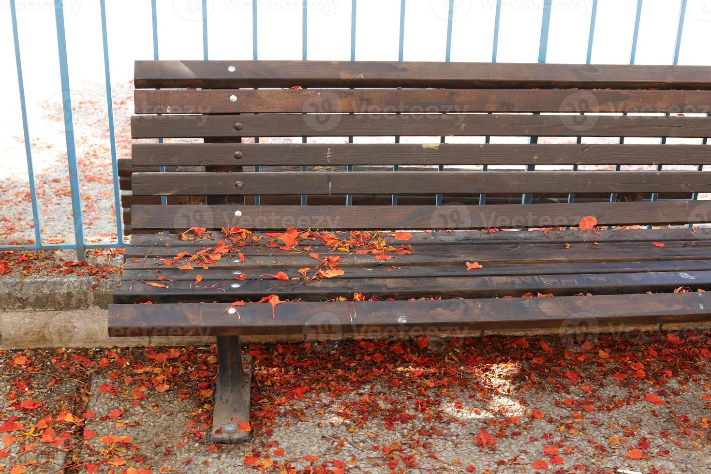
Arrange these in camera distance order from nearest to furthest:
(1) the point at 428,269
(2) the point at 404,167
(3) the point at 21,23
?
(1) the point at 428,269 < (2) the point at 404,167 < (3) the point at 21,23

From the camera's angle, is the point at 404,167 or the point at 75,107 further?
the point at 75,107

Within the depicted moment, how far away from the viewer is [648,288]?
2.12 m

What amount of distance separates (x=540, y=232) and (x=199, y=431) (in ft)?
5.40

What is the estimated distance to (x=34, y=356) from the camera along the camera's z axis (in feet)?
8.70

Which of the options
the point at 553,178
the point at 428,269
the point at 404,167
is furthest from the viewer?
the point at 404,167

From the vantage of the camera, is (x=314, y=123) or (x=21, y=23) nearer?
(x=314, y=123)

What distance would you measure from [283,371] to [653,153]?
1893 millimetres

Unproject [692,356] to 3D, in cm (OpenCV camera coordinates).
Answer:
(158, 56, 275)

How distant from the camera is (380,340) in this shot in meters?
2.83

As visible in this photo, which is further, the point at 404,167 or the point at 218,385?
the point at 404,167

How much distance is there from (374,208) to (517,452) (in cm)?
109

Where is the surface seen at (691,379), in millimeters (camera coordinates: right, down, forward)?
(1465, 622, 2564)

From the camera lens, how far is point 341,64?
2455 millimetres

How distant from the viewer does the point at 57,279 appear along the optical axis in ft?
8.71

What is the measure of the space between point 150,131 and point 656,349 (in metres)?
2.49

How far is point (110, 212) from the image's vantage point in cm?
563

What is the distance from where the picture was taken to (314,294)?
6.47 feet

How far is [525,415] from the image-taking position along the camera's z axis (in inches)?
90.5

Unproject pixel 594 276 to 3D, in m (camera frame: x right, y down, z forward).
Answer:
(0.88, 0.14, 2.16)

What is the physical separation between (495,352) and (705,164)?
50.1 inches

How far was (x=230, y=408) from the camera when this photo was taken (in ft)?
7.16

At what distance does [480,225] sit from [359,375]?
838 millimetres
